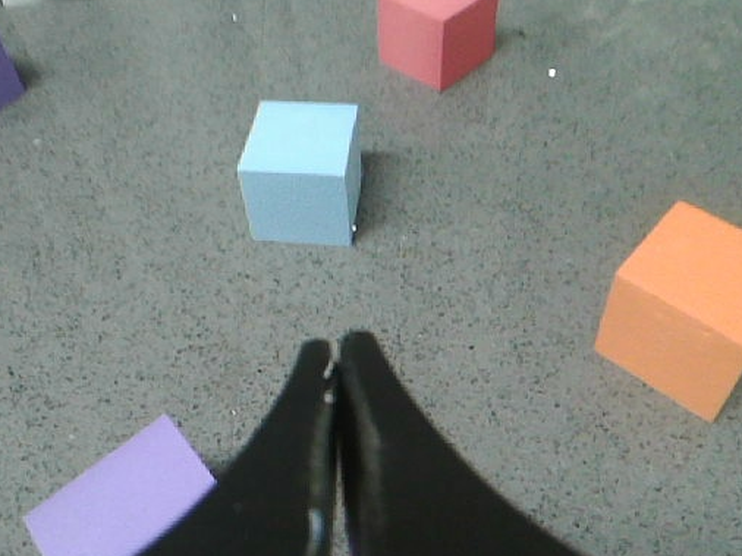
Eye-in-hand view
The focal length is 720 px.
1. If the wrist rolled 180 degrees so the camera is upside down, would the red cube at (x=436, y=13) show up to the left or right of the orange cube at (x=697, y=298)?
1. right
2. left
1
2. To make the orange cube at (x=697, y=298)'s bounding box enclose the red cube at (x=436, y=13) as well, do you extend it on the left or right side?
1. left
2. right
1
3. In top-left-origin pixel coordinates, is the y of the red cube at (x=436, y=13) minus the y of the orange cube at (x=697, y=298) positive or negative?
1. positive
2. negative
2
